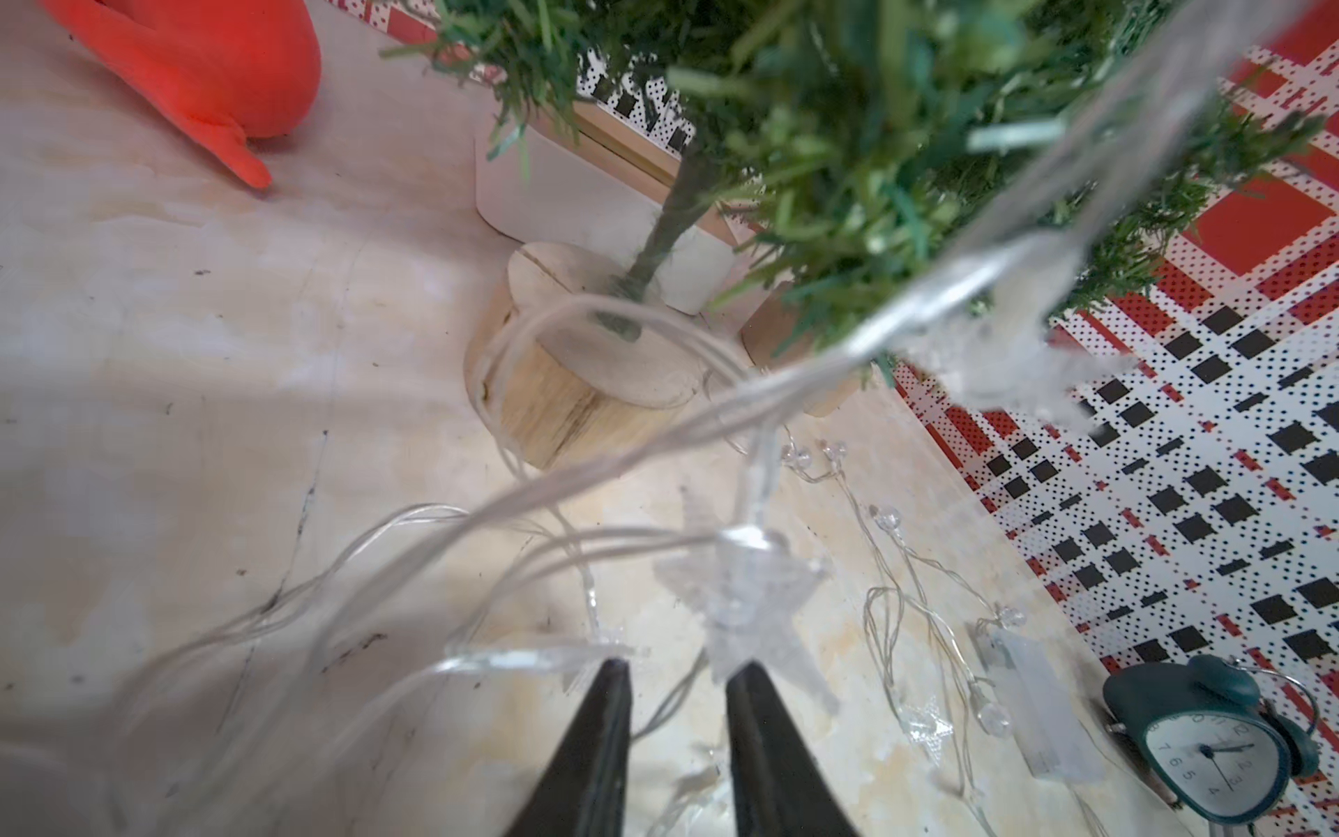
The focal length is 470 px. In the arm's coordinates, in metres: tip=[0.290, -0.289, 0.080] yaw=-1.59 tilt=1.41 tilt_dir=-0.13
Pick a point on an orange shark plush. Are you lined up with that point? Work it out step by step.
Orange shark plush: at (220, 62)
Spot straight below the gripper: (537, 781)
Gap right in the picture ≈ -0.192 m
Gap up in the picture ≈ 0.171 m
Picture right, in the arm's axes = (cos(yaw), sin(yaw)) = (cos(-1.59), sin(-1.59)) = (-0.019, -1.000)
Picture up, in the arm's axes = (-sin(yaw), cos(yaw)) = (1.000, -0.019)
Move = gap right × picture right + gap up × picture up = -0.192 × (-0.019, -1.000) + 0.171 × (1.000, -0.019) = (0.175, 0.189) m
Target = tip + move = (0.290, -0.289) + (0.175, 0.189) = (0.465, -0.100) m
Length of the move = √(0.175² + 0.189²) = 0.258 m
Lined up (within 0.02 m)? 0.258 ≥ 0.02, so no
